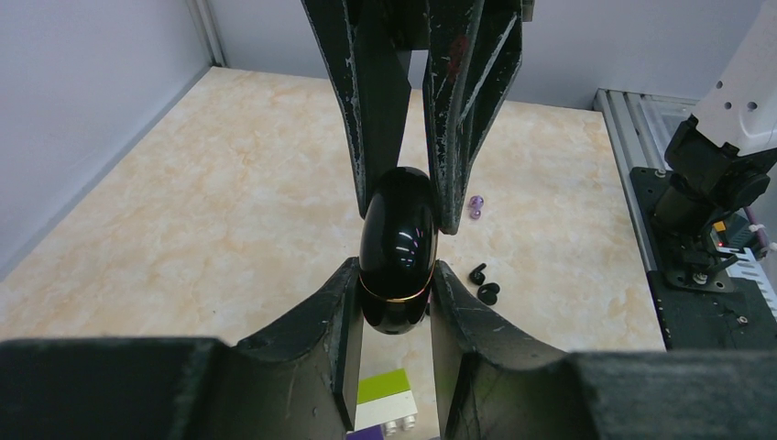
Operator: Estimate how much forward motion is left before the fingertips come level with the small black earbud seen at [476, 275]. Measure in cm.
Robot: 15.5 centimeters
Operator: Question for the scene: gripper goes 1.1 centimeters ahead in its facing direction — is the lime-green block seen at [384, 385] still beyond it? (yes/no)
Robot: yes
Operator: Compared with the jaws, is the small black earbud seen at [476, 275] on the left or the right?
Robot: right
